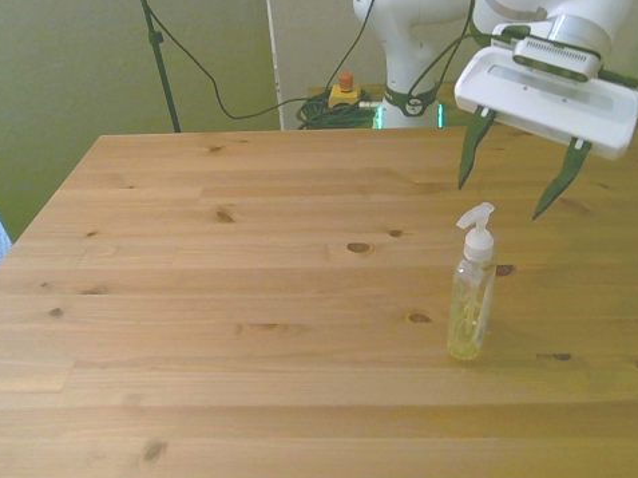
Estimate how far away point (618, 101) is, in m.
0.563
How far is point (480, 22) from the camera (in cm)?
70.2
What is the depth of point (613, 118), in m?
0.558
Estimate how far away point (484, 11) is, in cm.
67.8
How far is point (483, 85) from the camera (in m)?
0.619
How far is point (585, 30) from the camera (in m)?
0.581
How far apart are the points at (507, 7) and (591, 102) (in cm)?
15.5
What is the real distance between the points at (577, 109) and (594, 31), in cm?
9.0
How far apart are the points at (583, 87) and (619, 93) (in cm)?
3.6
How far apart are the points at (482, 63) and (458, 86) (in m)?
0.040
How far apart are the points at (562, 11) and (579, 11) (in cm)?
1.9
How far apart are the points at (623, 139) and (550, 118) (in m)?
0.075
